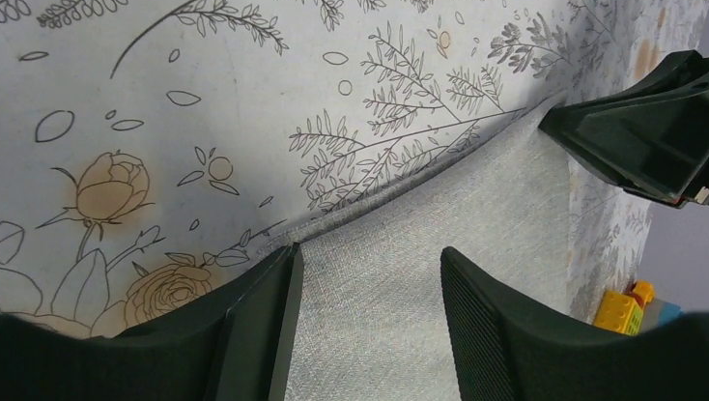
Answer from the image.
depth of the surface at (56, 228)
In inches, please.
Around 4.1 inches
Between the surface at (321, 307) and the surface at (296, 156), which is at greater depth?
The surface at (321, 307)
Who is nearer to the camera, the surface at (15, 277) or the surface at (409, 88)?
The surface at (15, 277)
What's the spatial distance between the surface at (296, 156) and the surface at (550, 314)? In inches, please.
Around 3.8 inches
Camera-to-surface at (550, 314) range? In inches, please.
Around 3.2 inches
